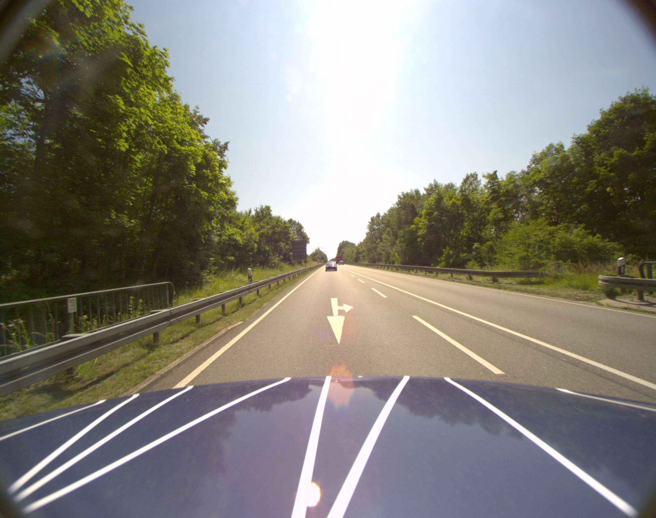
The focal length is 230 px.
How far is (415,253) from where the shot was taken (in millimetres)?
31469

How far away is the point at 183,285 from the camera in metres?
11.4

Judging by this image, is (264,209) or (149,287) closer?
(149,287)

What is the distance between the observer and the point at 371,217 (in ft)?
193

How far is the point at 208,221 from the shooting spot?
1313 cm

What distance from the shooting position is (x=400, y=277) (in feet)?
66.1

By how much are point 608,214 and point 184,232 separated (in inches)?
1022

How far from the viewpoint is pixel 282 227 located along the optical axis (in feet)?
106

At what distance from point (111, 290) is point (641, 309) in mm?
15634

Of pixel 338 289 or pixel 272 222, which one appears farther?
pixel 272 222

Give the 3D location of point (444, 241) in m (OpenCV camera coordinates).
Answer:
(14.13, -2.51, 28.34)

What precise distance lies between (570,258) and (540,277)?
13.4 feet

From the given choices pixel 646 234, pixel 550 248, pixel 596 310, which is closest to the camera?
pixel 596 310

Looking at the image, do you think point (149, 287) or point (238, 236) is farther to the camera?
point (238, 236)

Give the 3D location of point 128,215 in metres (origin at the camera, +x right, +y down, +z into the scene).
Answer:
(-6.97, -1.60, 7.99)

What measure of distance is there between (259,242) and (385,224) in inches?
1286

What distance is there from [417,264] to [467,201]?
8.98 meters

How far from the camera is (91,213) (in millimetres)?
6762

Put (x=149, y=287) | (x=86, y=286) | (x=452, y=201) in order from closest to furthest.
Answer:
(x=86, y=286), (x=149, y=287), (x=452, y=201)

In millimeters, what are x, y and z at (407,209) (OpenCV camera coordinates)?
(11815, -7890, 35016)

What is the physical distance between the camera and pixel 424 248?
2717 cm

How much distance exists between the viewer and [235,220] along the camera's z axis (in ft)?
68.6

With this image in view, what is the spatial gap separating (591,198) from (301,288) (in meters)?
19.7
